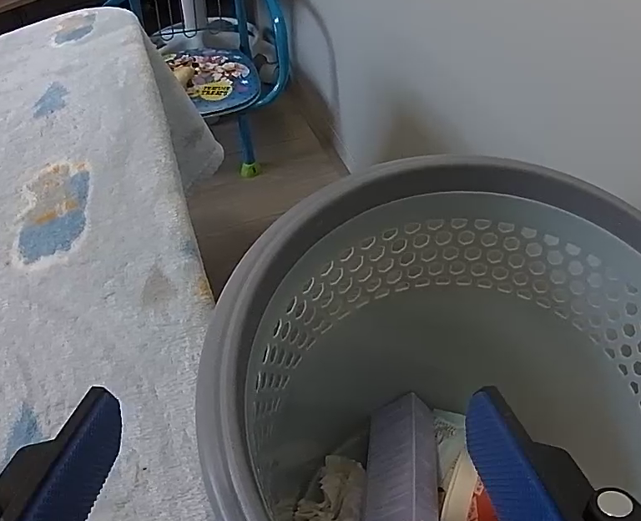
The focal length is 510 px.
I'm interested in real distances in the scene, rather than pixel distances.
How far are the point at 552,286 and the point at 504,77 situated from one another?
250 millimetres

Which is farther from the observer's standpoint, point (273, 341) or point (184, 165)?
point (184, 165)

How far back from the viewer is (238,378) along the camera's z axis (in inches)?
6.86

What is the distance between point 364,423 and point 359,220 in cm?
22.4

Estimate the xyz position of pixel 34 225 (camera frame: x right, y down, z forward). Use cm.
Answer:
(-16.8, -2.2, 26.9)

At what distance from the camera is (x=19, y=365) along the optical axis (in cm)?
20.9

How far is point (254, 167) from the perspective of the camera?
978 millimetres

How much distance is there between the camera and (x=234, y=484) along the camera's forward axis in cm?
14.5

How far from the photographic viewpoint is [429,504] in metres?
0.307

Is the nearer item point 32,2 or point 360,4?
point 360,4

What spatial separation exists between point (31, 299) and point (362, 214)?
175mm

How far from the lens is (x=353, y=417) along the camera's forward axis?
0.390 metres

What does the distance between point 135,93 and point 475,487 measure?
0.373m

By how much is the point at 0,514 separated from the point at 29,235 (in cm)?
23.7

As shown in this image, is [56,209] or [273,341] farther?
[56,209]

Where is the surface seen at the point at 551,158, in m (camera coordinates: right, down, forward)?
(0.209, -0.093, 0.425)

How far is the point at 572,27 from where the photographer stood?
34.6 centimetres

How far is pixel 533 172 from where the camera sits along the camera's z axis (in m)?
0.261

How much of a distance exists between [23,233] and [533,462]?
0.284 meters

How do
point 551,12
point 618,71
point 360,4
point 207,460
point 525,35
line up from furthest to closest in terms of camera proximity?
1. point 360,4
2. point 525,35
3. point 551,12
4. point 618,71
5. point 207,460

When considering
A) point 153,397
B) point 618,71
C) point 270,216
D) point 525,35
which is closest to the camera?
point 153,397

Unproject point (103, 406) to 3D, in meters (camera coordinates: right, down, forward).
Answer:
(-0.046, 0.031, 0.098)

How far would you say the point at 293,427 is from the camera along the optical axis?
29.7 cm
